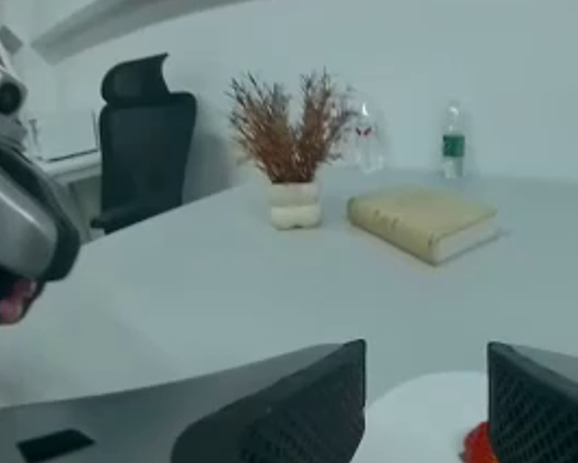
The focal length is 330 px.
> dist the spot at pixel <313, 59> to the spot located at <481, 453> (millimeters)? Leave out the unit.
1075
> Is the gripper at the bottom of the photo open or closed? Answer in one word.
Open
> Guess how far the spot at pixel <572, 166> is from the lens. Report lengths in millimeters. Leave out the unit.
643
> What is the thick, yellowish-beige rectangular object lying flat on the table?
A book
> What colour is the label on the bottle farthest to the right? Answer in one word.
Green
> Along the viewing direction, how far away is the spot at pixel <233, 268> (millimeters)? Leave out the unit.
495
